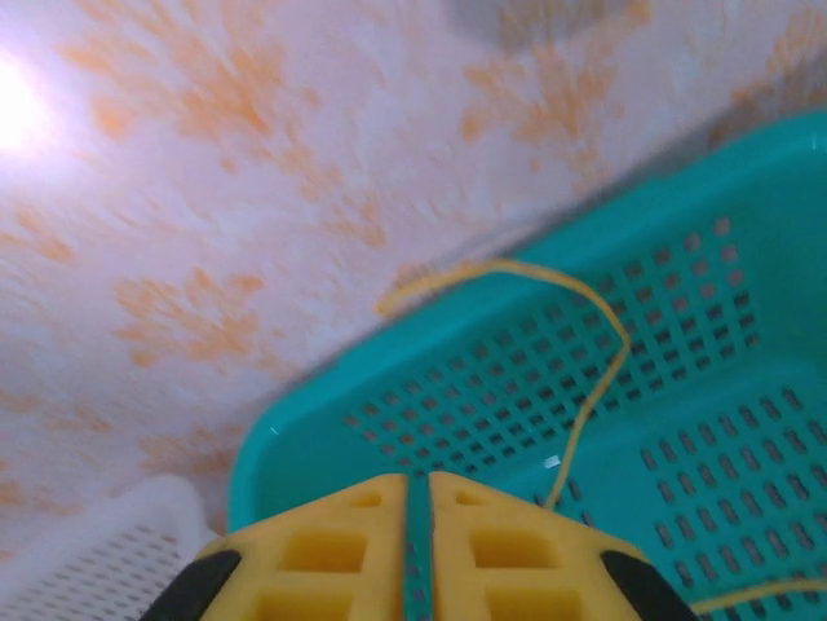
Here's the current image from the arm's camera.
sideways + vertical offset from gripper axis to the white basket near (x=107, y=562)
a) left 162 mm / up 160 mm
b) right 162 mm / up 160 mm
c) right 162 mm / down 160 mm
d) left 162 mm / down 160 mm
d
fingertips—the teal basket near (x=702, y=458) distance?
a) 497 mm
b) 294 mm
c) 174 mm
c
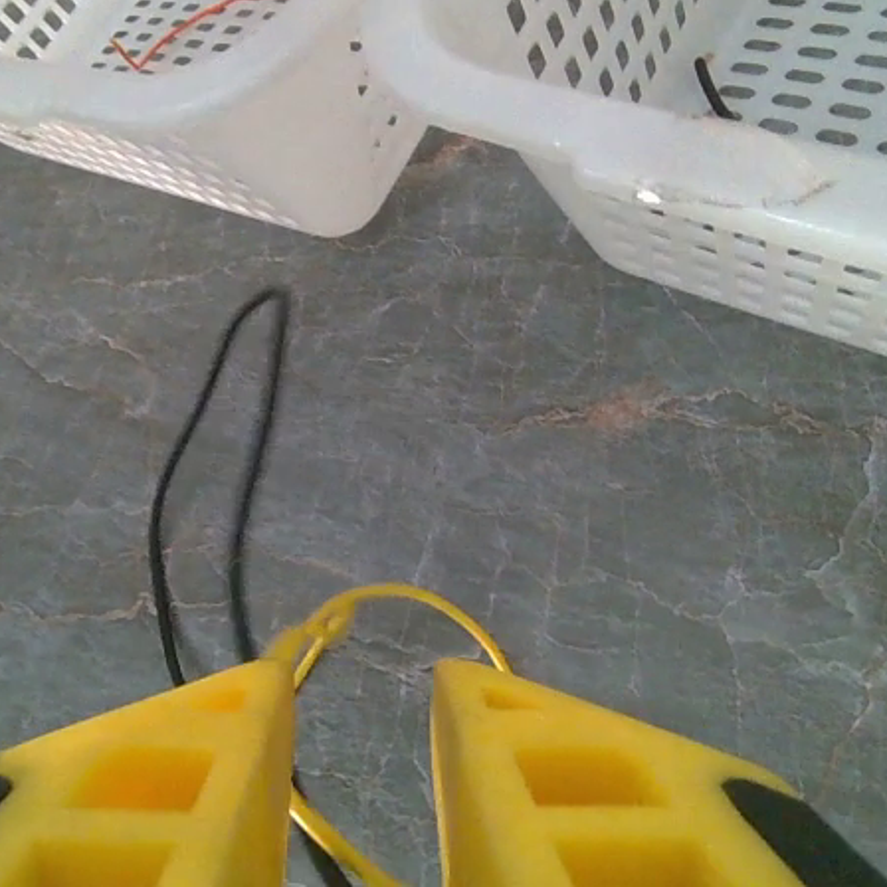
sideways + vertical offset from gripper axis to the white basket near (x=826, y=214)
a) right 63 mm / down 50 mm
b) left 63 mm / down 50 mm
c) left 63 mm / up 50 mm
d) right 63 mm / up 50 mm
d
